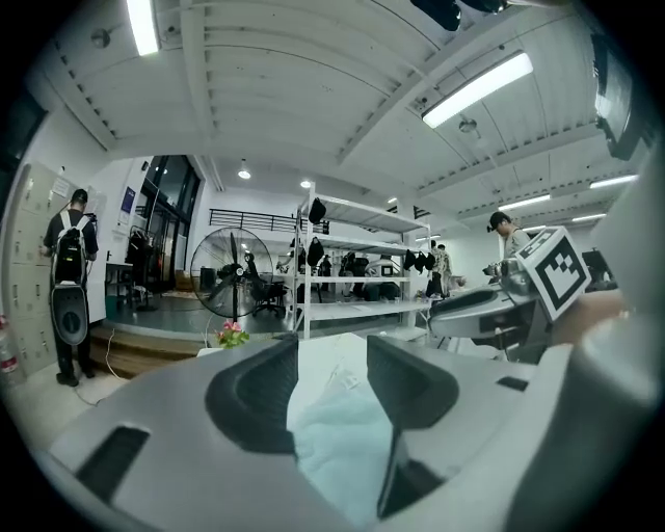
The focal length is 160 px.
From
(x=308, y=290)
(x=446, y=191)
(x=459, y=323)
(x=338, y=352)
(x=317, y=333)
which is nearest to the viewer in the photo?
(x=459, y=323)

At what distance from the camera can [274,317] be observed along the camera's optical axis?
2477 millimetres

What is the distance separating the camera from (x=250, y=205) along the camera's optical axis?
6.46m

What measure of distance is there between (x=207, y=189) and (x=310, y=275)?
6.88 meters

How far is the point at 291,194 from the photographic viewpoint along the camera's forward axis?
7.20m

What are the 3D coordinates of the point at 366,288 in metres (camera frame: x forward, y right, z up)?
(2.726, 0.614, -0.455)

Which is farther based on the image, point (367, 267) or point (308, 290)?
point (367, 267)

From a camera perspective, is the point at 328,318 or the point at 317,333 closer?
the point at 328,318

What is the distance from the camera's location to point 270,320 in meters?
2.29

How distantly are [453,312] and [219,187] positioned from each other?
8.41m

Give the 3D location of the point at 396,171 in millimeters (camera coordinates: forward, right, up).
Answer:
(2475, 1163, 1635)

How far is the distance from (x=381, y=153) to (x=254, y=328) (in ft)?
10.29

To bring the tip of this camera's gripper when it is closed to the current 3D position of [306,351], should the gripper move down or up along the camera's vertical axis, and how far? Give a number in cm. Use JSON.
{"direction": "down", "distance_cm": 30.0}

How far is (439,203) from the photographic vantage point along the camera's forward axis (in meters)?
3.34

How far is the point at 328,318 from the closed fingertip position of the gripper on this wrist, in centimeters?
145.0

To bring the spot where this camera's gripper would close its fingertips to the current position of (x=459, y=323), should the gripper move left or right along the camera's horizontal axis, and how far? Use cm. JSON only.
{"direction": "right", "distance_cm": 13.3}

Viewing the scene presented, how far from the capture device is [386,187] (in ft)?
8.65

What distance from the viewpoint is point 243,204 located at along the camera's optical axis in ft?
20.78

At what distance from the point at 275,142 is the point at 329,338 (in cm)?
242.4

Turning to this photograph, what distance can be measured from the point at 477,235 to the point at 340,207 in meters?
5.04

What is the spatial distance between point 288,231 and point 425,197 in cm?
582.5

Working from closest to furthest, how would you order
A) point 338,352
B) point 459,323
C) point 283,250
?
point 459,323
point 338,352
point 283,250

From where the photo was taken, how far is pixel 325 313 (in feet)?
5.14

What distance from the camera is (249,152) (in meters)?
1.69

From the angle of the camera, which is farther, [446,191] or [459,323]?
[446,191]

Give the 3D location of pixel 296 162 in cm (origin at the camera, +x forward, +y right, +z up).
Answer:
(196.0, -49.1, 141.0)

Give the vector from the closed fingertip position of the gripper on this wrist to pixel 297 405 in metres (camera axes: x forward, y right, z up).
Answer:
(0.174, -0.086, -0.278)
